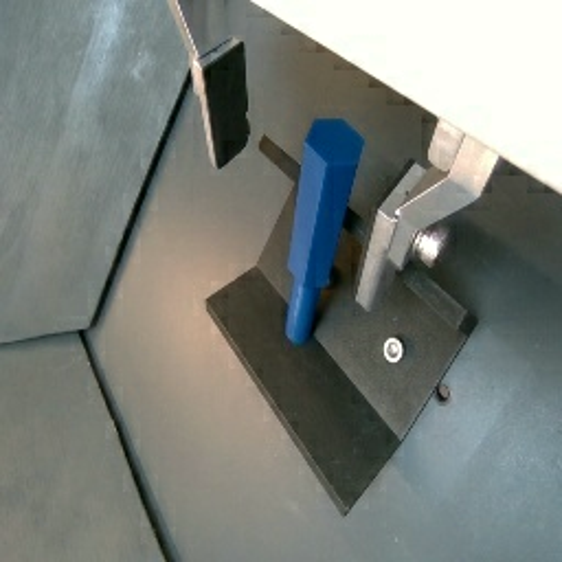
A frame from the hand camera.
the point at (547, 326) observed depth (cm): 15
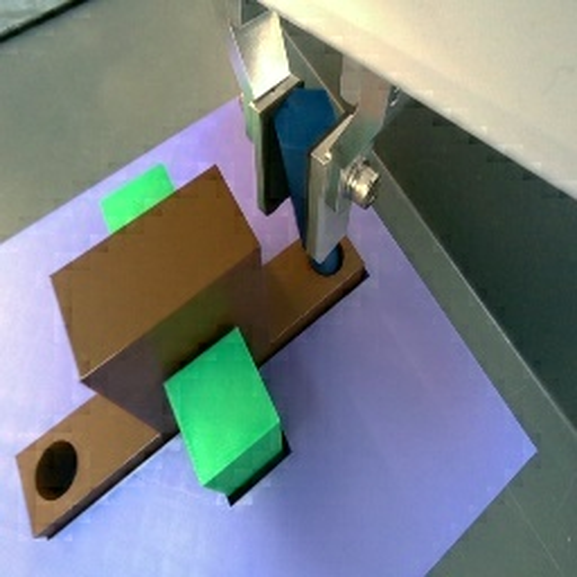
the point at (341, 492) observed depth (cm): 16
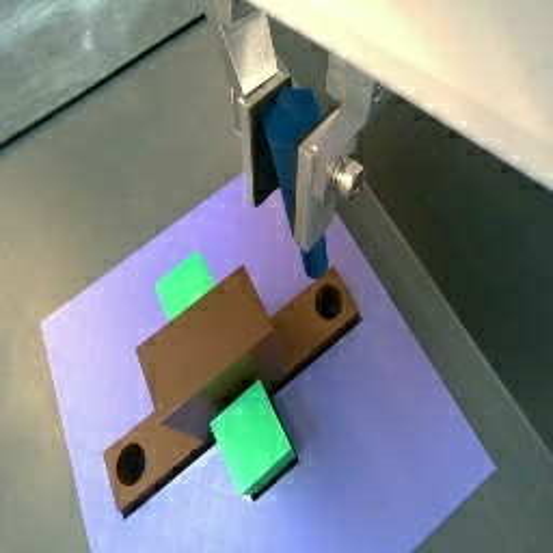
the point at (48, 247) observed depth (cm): 34
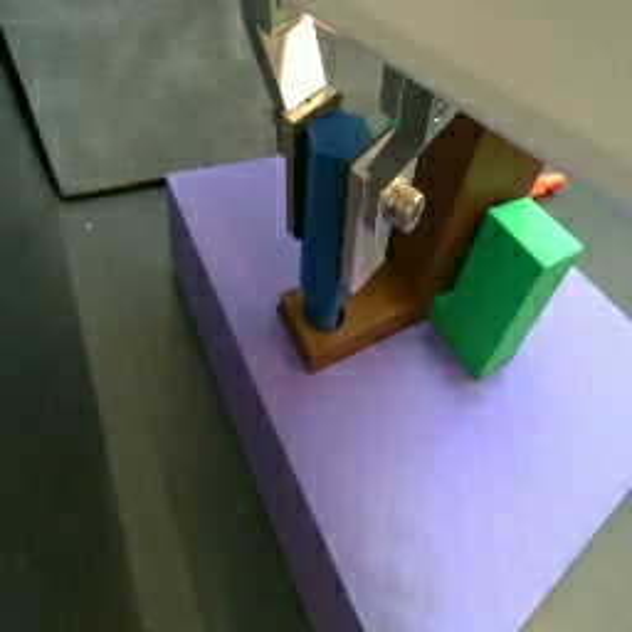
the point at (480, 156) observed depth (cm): 15
